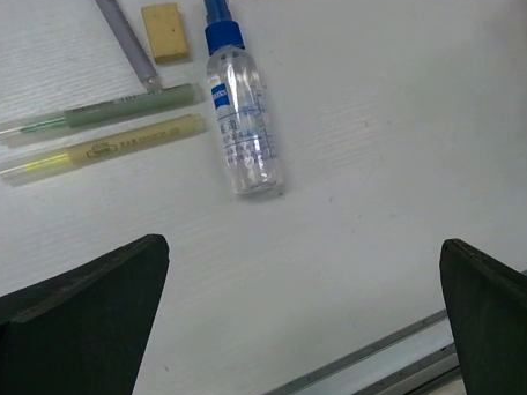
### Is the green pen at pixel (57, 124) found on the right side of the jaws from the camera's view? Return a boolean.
False

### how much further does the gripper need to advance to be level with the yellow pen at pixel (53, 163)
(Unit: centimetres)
9.7

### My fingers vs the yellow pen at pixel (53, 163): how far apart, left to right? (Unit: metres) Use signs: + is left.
0.149

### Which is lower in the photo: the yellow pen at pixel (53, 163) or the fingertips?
The fingertips

